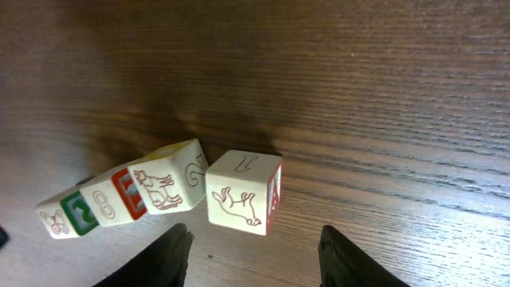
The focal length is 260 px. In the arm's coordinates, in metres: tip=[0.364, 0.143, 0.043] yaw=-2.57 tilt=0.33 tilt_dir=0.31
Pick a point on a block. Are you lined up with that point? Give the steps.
Block: pixel (243, 176)
Going straight down, the gripper lands at: (268, 205)
Error right in the picture ≈ -0.012 m
Error up in the picture ≈ 0.010 m
Picture right, in the arm's axes = (cos(yaw), sin(yaw)) = (cos(-2.57), sin(-2.57)) = (-0.841, -0.541)
Picture up, in the arm's axes = (-sin(yaw), cos(yaw)) = (0.541, -0.841)
Move = error right × picture right + error up × picture up = -0.012 × (-0.841, -0.541) + 0.010 × (0.541, -0.841) = (0.016, -0.002) m
Goal = tip + move = (0.364, 0.143) + (0.016, -0.002) = (0.380, 0.141) m
Length of the move = √(0.016² + (-0.002)²) = 0.016 m
Lined up (within 0.02 m)? 0.016 < 0.02, so yes
